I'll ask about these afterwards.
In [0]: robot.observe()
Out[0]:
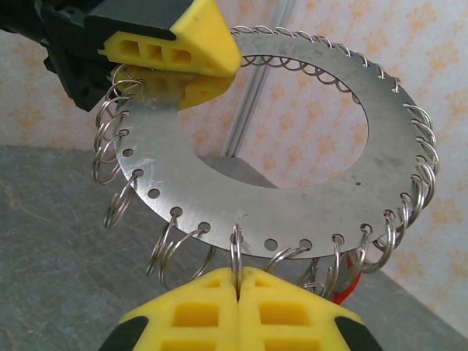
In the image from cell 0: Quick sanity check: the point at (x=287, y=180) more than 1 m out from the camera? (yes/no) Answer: No.
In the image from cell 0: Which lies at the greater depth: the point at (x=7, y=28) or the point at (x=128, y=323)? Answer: The point at (x=7, y=28).
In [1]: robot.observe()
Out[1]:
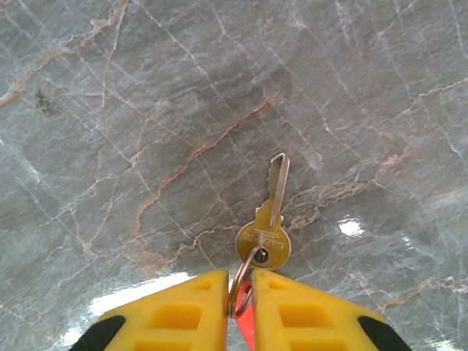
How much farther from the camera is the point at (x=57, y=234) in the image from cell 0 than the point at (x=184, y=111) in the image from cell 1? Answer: 0.313 m.
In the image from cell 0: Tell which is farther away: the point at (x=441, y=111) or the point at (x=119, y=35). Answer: The point at (x=441, y=111).
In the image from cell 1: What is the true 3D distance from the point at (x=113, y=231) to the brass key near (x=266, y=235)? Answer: Around 0.052 m.
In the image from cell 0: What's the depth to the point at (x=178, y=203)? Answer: Around 0.110 m.
